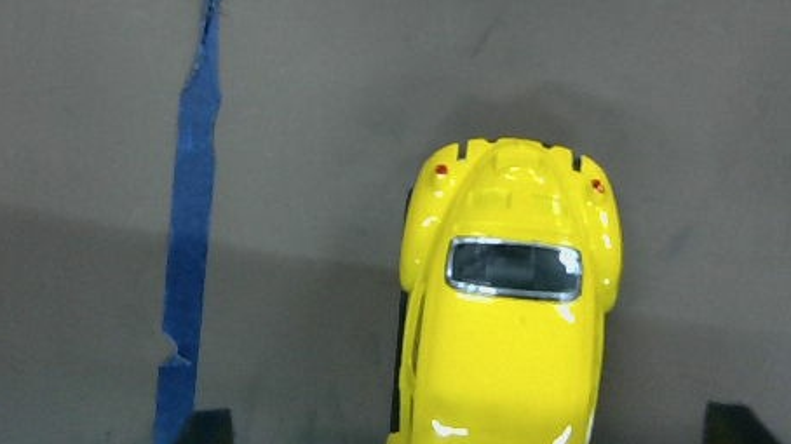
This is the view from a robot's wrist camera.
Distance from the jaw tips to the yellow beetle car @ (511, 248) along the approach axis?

0.5 cm

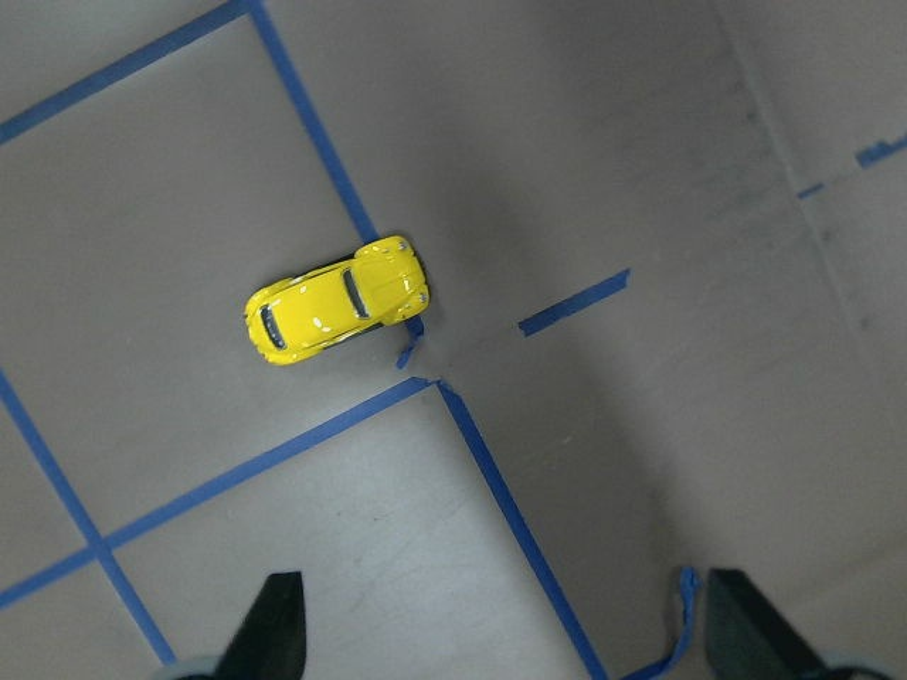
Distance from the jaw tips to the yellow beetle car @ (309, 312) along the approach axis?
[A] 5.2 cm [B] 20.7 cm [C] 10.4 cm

B

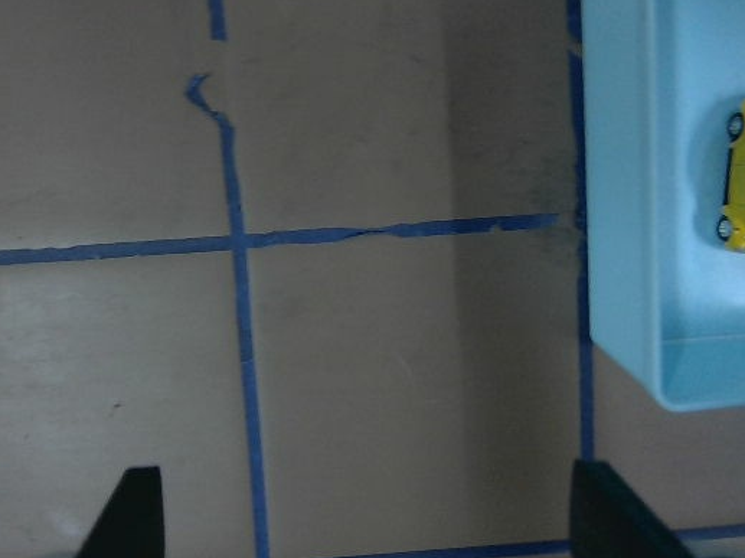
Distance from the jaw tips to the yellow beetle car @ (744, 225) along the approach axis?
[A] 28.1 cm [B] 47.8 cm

A

